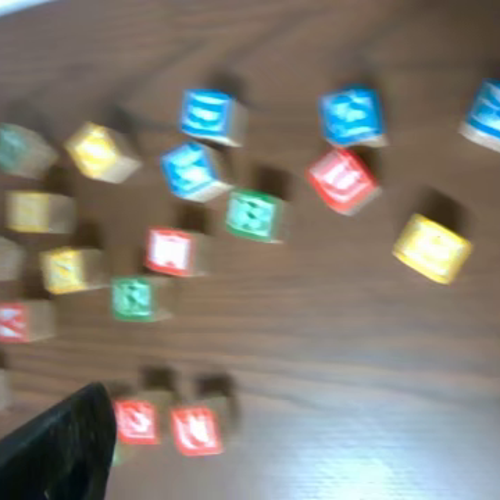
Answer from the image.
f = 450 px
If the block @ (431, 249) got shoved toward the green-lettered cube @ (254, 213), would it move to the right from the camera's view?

no

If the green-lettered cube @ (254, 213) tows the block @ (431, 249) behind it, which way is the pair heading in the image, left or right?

left

